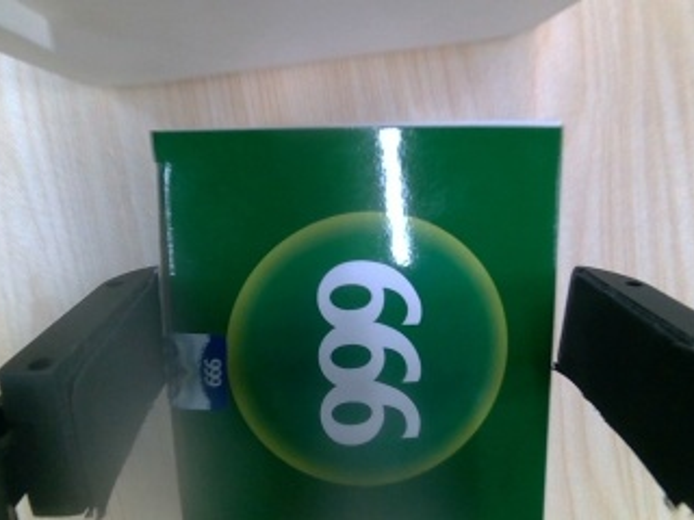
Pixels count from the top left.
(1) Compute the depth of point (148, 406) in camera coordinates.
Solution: Estimated at 8.4 cm.
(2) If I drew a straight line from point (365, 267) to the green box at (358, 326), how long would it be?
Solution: 1.0 cm or so.
